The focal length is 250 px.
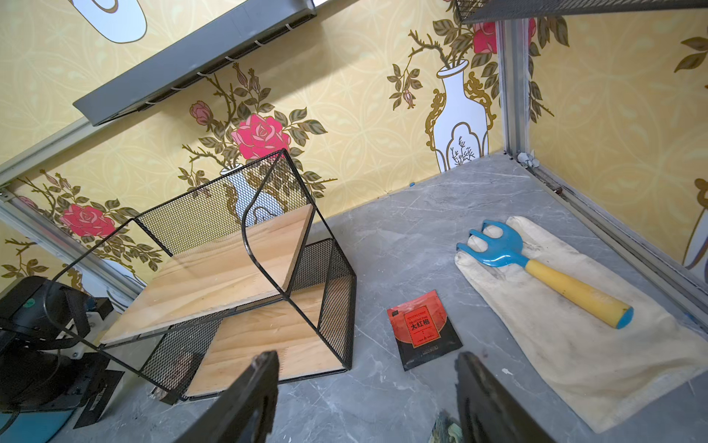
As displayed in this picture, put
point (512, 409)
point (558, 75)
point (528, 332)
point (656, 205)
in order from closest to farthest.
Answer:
point (512, 409)
point (528, 332)
point (656, 205)
point (558, 75)

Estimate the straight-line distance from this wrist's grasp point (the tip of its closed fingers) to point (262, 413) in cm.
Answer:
3.8

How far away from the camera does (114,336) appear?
1.031 ft

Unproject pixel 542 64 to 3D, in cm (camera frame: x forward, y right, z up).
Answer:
(45.7, 33.2, 27.3)

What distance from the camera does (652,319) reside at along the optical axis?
0.825ft

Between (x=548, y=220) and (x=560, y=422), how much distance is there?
26.5 cm

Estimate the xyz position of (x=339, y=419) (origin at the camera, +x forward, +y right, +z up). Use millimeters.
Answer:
(304, -27, -224)

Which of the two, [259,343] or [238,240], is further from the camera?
[259,343]

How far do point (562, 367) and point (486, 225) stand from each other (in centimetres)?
20.7

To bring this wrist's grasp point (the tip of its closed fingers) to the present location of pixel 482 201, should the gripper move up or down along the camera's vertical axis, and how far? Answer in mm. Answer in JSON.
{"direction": "up", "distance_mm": 89}

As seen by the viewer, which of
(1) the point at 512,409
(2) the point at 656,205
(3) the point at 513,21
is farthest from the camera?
(3) the point at 513,21

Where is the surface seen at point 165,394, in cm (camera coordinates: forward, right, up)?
(43.2, -34.2, -27.9)

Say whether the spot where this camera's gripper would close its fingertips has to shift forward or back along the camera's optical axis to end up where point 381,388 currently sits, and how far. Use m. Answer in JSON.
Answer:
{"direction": "forward", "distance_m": 0.217}

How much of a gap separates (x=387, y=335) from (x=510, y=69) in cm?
54.0

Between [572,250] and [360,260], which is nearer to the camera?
[572,250]

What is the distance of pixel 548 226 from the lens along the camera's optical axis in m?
0.388

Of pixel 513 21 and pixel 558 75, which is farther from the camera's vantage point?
pixel 513 21

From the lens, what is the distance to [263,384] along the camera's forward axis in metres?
0.082

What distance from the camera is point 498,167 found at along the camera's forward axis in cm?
53.9

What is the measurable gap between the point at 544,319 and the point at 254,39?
0.529 meters

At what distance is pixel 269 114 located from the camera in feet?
1.806

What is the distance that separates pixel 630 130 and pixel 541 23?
23.4cm

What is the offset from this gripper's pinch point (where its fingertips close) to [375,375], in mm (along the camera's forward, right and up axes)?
(231, 18, -135)

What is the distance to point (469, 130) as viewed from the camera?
59.1cm

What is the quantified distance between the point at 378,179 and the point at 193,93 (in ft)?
1.450

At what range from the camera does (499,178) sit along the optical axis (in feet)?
1.675

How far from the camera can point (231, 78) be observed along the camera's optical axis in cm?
50.9
